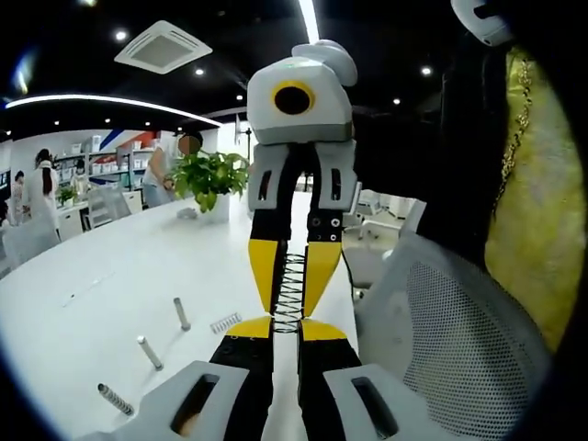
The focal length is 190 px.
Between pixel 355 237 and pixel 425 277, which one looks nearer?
pixel 425 277

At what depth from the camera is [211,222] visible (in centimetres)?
79.0

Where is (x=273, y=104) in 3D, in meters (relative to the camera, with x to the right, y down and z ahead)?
(-0.011, -0.083, 0.110)

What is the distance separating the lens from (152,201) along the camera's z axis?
4.242 ft

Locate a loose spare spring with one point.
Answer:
(226,323)

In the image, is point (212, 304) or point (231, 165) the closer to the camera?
point (212, 304)

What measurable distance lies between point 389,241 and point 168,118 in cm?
645.5

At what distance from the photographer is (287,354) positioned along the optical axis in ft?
0.738

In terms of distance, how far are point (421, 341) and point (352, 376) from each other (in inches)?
7.66

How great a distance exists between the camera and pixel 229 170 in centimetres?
71.3

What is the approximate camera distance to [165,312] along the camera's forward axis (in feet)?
0.883

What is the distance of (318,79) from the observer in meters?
0.094

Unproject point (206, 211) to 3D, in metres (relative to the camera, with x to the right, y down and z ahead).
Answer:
(-0.345, -0.072, 0.751)

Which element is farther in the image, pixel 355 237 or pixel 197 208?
pixel 355 237

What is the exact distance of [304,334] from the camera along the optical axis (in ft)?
0.276

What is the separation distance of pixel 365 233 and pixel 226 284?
117.06 inches

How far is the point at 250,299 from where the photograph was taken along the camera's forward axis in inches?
13.42

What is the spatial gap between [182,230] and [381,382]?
80.4cm
